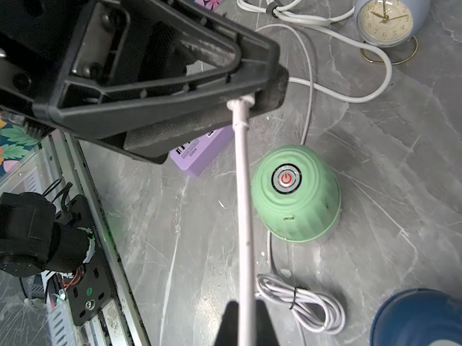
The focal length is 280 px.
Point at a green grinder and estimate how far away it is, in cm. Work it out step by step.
Location: (293, 188)
Edges: (258, 213), (334, 174)
Span in pixels = √((334 - 258)² + (213 - 174)²) = 85 px
Real span ≈ 8.0 cm
Distance = focal length · real span / span in pixels = 280 · 8.0 / 85 = 26.4 cm
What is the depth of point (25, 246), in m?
0.35
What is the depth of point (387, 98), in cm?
38.9
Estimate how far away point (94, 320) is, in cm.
41.2
